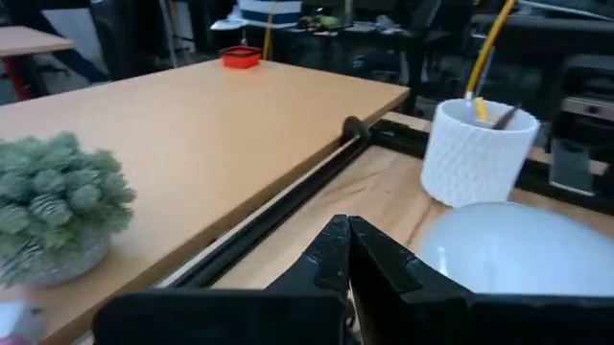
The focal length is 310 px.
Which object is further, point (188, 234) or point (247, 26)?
point (247, 26)

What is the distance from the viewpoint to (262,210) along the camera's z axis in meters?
0.402

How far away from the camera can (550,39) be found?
0.697 meters

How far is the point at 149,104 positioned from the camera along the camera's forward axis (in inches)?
29.72

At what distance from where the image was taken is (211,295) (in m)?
0.034

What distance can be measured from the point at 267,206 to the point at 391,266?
34.8 centimetres

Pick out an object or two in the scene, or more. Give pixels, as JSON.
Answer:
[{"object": "lightbulb", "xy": [507, 251]}]

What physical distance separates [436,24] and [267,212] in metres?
2.253

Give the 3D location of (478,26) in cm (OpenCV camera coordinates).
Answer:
(41.4, -36.8, 75.7)

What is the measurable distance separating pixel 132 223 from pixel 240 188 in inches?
5.74

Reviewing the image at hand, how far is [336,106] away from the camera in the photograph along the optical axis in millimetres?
764

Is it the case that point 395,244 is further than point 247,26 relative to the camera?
No

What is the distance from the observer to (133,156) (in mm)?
534

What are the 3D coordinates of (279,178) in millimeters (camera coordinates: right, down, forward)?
(-47, 5, 487)

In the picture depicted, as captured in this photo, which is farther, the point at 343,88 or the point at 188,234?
the point at 343,88

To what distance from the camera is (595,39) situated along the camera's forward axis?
0.657 metres

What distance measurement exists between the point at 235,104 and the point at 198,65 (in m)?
0.457

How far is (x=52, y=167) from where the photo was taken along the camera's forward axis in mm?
268
